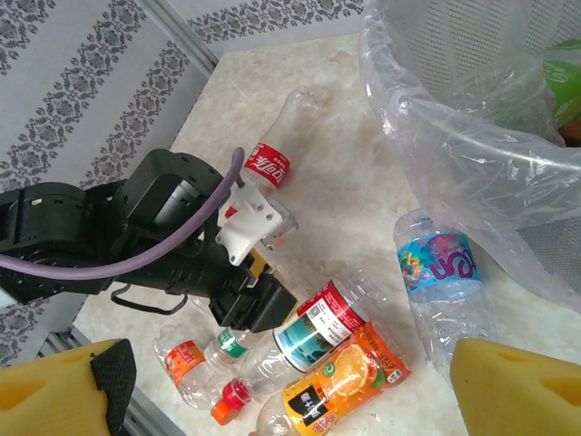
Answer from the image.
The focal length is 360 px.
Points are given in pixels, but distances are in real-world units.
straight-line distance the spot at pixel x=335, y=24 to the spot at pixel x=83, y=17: 49.2 cm
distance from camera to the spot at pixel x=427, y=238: 34.3 cm
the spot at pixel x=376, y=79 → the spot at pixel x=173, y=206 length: 17.6 cm
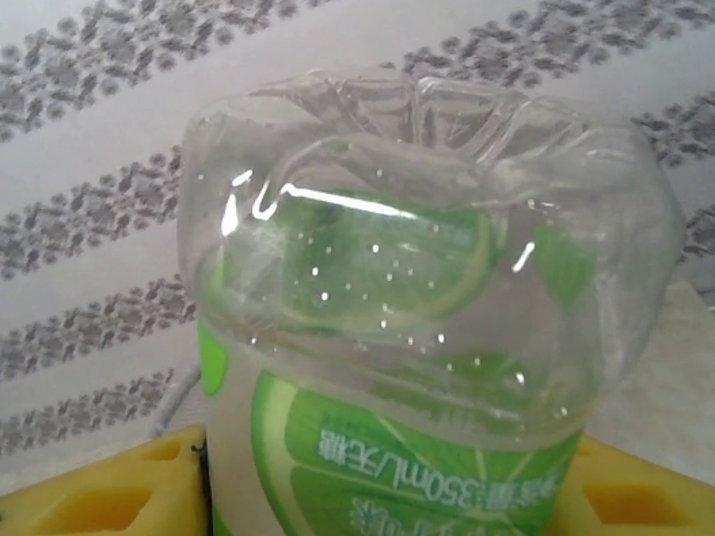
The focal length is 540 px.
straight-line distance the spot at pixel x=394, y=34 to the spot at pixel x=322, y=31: 6.2 cm
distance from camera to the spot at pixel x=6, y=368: 69.9 cm
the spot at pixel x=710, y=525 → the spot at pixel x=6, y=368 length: 81.7 cm
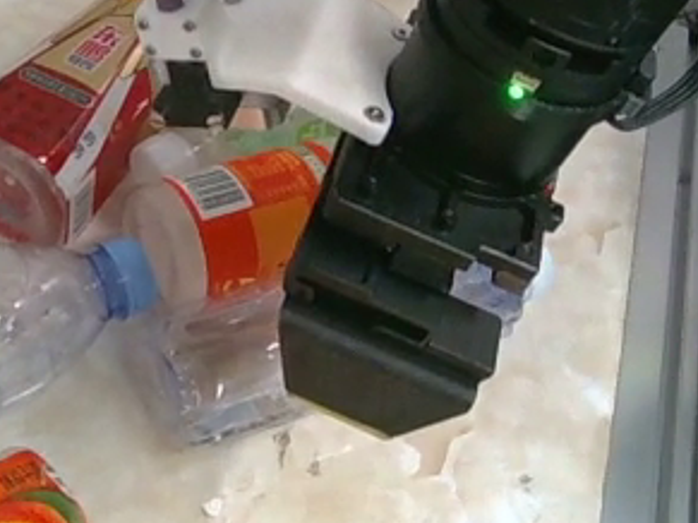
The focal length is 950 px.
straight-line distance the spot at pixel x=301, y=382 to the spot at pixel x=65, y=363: 12.0 cm
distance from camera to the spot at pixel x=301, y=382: 28.2 cm
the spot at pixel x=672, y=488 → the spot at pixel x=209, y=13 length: 28.5 cm
